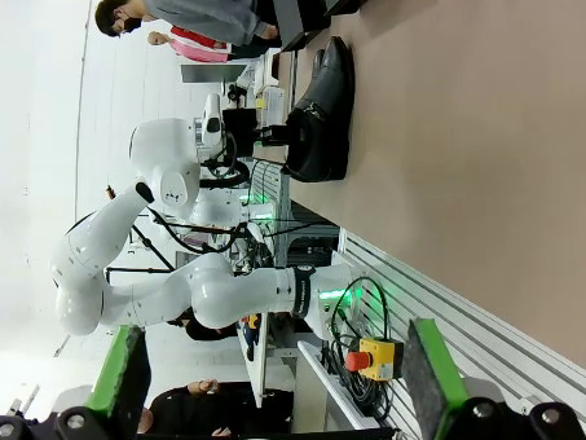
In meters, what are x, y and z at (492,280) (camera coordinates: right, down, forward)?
(0.190, 0.058, 0.416)

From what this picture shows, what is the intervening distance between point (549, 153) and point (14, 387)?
4276 millimetres

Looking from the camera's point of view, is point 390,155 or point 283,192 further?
point 283,192

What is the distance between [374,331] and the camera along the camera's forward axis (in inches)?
39.48

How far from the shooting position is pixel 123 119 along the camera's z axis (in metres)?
5.002

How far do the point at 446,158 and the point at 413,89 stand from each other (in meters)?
0.131

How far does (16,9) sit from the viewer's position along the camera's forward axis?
4.431 m

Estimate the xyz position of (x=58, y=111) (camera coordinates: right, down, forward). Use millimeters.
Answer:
(-2634, -1216, 4729)

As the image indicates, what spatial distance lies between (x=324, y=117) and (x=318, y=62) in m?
0.185

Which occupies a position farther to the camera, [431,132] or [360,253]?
[360,253]

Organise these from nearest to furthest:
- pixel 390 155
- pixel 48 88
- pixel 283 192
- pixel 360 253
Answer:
pixel 390 155 → pixel 360 253 → pixel 283 192 → pixel 48 88

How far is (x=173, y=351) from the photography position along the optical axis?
4101 millimetres

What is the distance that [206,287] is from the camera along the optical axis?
3.383 feet

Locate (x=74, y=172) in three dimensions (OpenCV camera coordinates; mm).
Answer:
(-2453, -523, 4850)

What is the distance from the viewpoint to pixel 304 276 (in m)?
1.130

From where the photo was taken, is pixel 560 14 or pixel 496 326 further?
pixel 496 326

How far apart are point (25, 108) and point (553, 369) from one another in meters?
5.464

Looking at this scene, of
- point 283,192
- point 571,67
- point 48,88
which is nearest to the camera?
point 571,67

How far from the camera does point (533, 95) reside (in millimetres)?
361

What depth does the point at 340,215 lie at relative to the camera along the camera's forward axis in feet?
2.864

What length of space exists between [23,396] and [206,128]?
3.661 m

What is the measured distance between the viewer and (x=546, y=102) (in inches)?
13.54

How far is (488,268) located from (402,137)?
0.255 metres
